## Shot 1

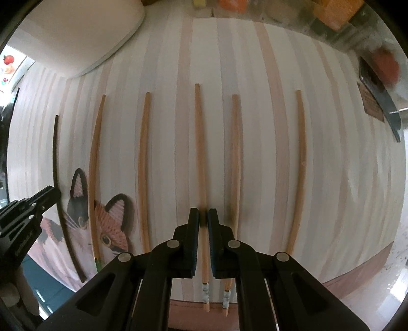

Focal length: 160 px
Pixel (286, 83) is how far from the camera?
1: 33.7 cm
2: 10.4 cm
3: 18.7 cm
2
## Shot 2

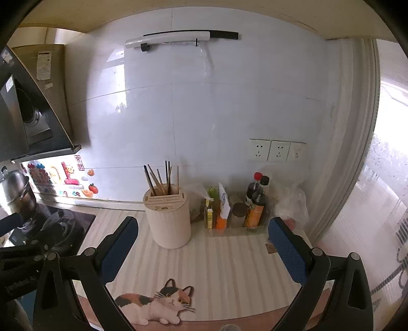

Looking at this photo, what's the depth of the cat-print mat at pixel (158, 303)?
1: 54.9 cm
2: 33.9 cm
2
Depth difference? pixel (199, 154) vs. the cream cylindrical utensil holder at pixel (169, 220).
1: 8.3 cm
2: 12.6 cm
2
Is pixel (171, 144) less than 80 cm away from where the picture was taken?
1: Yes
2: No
1
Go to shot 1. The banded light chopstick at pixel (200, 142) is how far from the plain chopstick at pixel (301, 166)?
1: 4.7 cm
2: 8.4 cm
2
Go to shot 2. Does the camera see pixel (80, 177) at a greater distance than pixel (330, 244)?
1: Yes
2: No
1
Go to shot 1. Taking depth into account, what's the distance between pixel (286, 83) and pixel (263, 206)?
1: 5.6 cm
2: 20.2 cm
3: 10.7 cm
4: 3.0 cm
3
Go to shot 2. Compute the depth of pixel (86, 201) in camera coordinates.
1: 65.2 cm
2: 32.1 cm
1
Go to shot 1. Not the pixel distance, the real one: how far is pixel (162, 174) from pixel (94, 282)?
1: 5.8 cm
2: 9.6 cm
2
